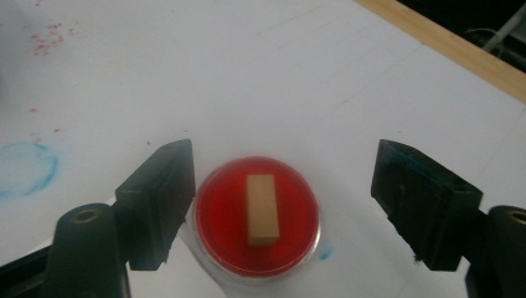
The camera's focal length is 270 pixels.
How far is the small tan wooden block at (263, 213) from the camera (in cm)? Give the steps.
Physical size: about 3.7 cm
Opposite edges: (263, 175), (263, 245)
Apparent size = 245 - 175 = 70 px
Depth = focal length * physical size / apparent size = 270 * 3.7 / 70 = 14.3 cm
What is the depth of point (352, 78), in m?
0.27
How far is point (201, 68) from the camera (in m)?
0.25
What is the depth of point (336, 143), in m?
0.22
